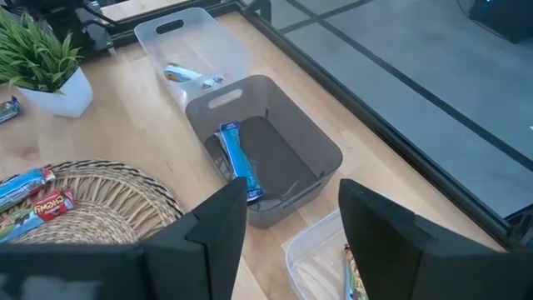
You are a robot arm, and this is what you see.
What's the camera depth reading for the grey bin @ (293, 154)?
0.426 meters.

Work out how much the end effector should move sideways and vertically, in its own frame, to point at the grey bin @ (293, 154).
Right 0.033 meters, then down 0.101 meters.

